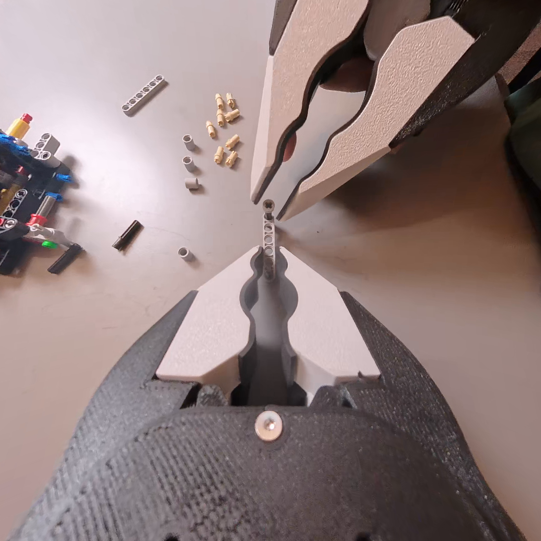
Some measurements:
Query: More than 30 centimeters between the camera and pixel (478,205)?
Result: no
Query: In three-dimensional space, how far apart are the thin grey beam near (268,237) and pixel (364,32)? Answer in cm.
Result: 10.9 centimeters
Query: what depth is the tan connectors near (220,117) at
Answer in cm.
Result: 18.2 centimeters
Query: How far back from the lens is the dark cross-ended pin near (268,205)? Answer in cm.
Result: 15.0 centimeters
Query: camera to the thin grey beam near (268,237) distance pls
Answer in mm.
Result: 151 millimeters
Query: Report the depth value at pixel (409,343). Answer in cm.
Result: 14.0 centimeters
